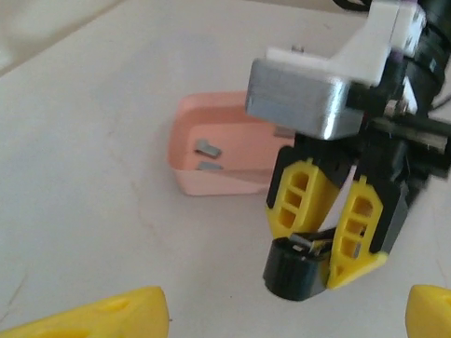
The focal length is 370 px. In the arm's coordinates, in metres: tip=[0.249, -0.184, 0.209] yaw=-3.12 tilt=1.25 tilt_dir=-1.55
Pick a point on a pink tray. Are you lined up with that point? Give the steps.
Pink tray: at (215, 117)
Spot straight below the gripper: below the picture
Gap right in the picture ~ -0.084 m
Gap up in the picture ~ 0.325 m
Picture right, in the arm's axes = (cos(yaw), sin(yaw)) = (cos(-3.12), sin(-3.12)) = (-1.000, -0.022)
Picture up, in the arm's axes = (-sin(yaw), cos(yaw)) = (0.022, -1.000)
Move = gap right * picture right + gap up * picture up = -0.084 * (-1.000, -0.022) + 0.325 * (0.022, -1.000) = (0.091, -0.323) m
New position = tip + move = (0.249, -0.184) + (0.091, -0.323) = (0.340, -0.507) m
Length of the move = sqrt(0.091**2 + (-0.323)**2) = 0.336 m
Lined up (within 0.02 m)? 0.336 >= 0.02, so no
